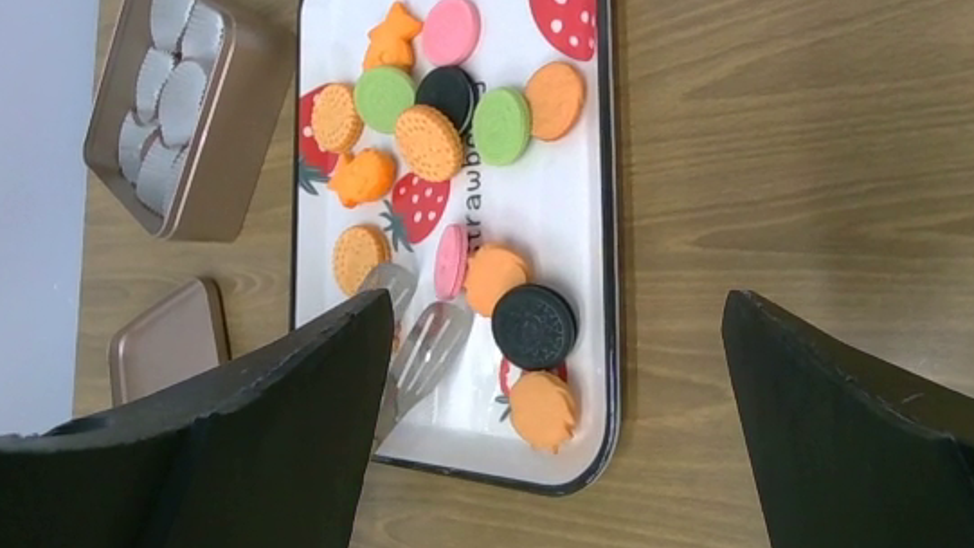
Relative to the gripper's fingertips, the more distant of the black cookie located at (533,321) and the pink cookie located at (449,36) is the pink cookie.
As the camera sees it, getting the pink cookie located at (449,36) to the tray located at (548,204) takes a move of 6 cm right, 10 cm down and 5 cm back.
